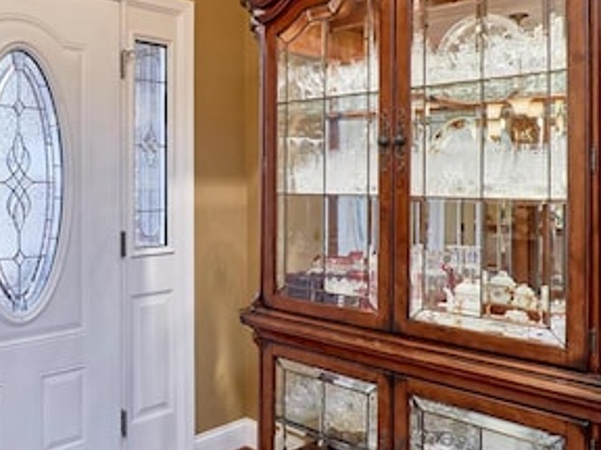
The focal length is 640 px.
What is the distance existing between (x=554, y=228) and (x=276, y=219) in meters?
0.94

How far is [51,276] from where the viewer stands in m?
2.39

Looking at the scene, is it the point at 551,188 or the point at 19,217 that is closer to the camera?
the point at 551,188

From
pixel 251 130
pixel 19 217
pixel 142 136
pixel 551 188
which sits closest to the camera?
pixel 551 188

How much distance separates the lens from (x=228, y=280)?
3195mm

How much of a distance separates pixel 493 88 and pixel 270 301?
1.06 m

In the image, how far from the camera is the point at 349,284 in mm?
2248

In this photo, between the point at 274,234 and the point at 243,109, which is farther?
the point at 243,109

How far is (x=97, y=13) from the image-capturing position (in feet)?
8.11

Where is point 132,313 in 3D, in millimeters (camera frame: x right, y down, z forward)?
(-743, 392, 2734)

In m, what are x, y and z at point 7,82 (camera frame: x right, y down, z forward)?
(-1.09, -0.54, 2.21)

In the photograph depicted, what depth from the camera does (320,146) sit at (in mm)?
2361

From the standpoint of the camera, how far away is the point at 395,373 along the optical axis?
2078 millimetres

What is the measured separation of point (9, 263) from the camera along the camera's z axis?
2262mm

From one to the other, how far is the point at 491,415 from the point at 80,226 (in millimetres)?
1584

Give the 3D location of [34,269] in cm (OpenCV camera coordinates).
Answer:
(-104, 18, 234)

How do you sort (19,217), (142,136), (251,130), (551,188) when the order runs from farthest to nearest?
1. (251,130)
2. (142,136)
3. (19,217)
4. (551,188)

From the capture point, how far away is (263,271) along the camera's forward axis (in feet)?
8.05

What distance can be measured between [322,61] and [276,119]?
0.90ft

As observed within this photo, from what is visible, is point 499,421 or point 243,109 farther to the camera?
point 243,109

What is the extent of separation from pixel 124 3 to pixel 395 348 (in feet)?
5.74

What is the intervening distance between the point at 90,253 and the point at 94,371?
50 cm

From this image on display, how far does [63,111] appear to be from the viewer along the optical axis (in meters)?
2.37
